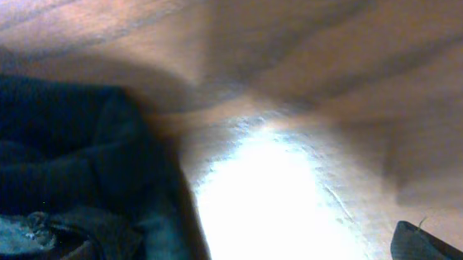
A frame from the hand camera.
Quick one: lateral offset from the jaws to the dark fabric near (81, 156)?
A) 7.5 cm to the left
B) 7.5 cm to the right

A

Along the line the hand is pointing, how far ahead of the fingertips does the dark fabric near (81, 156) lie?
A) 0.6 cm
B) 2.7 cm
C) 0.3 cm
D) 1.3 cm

B

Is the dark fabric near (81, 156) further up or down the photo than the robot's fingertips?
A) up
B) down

A

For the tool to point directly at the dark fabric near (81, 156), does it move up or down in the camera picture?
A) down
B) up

B

